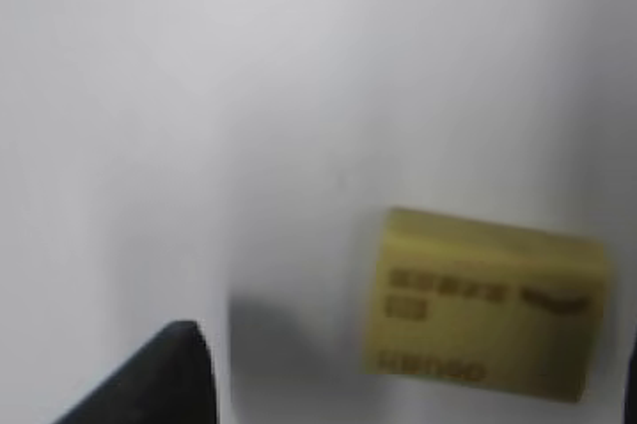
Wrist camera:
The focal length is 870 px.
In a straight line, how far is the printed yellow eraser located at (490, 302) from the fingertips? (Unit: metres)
0.016 metres
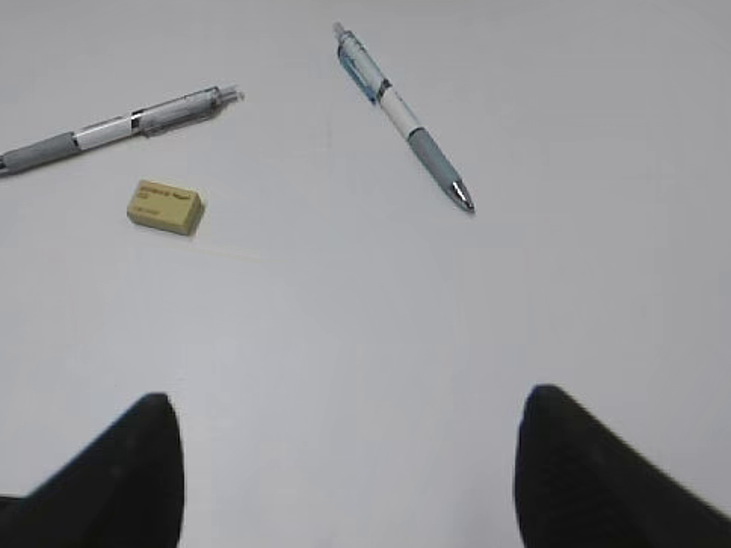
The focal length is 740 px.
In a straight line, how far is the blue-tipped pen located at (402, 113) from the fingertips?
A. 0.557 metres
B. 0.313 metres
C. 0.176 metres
B
